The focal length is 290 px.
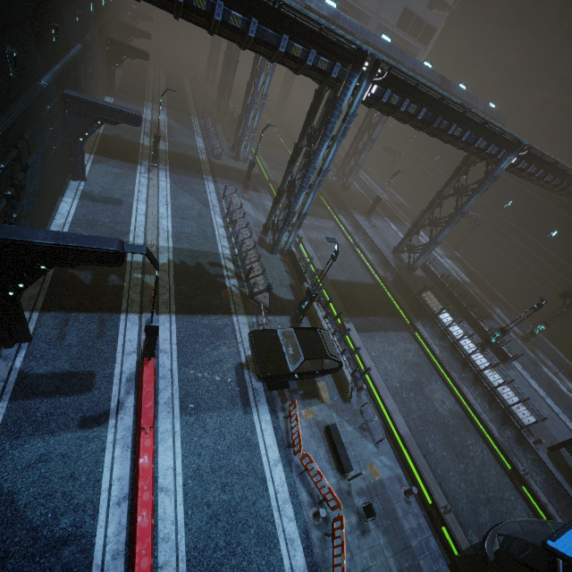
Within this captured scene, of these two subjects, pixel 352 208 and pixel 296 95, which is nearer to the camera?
pixel 352 208

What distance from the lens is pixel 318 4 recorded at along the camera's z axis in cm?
2252

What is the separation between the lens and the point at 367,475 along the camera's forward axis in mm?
11609

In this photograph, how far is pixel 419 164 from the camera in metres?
41.7

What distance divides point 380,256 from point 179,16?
2237 centimetres

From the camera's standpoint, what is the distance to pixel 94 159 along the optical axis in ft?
66.4

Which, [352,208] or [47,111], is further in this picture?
[352,208]

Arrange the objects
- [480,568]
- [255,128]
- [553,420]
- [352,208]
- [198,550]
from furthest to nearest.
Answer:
[352,208] > [255,128] > [553,420] > [480,568] > [198,550]

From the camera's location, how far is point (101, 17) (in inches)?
979

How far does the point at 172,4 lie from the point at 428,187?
38.3 metres

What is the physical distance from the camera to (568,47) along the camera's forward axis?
127ft

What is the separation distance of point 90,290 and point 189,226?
7662 mm

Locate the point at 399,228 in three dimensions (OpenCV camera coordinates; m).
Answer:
(13.44, -6.85, 34.00)

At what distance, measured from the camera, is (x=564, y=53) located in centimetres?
3912

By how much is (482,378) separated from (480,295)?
12.9 meters

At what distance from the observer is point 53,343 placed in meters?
10.7

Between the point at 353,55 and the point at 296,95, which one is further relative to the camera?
the point at 296,95

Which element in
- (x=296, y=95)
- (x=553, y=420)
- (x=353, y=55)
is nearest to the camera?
(x=353, y=55)

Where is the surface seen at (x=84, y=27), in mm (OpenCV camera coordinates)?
(-13521, -17359, 19188)

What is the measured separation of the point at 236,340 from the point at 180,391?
11.5 feet

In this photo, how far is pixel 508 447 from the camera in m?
16.1

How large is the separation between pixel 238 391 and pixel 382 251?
68.0 feet

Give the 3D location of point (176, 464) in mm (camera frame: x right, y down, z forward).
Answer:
(-3622, 5898, 9461)
